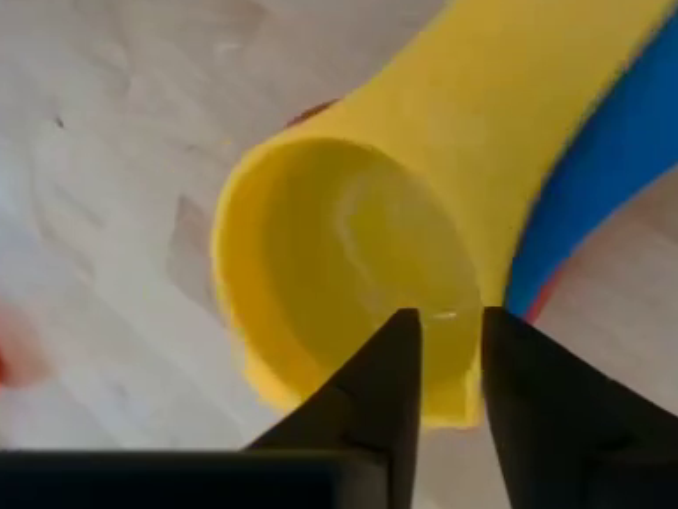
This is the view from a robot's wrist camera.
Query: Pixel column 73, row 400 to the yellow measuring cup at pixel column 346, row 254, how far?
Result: 0.302 m.
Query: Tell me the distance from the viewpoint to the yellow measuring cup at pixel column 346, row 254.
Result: 0.154 m.
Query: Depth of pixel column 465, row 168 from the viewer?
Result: 0.105 m.
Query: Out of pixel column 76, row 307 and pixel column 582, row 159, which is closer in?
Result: Pixel column 582, row 159.
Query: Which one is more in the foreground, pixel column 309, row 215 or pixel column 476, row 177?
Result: Pixel column 476, row 177.
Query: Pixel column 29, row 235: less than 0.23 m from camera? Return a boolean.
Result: False
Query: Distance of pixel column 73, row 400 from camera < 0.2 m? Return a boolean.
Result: False
